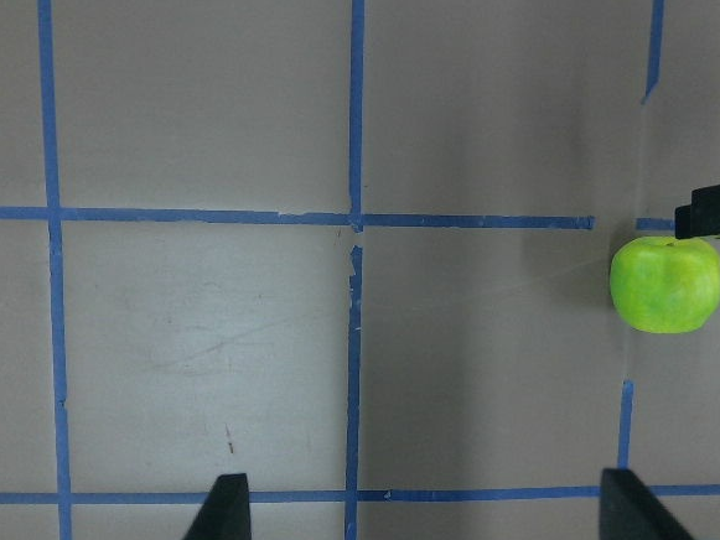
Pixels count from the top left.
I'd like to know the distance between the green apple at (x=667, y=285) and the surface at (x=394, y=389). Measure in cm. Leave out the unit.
22.6

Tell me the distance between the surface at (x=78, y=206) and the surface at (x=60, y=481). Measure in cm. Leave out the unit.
23.0

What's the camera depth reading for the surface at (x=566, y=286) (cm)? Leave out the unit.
48.0

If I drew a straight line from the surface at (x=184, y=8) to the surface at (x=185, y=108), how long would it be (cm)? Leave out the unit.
7.5

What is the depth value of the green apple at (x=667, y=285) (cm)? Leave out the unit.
41.0

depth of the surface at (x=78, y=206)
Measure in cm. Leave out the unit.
45.9

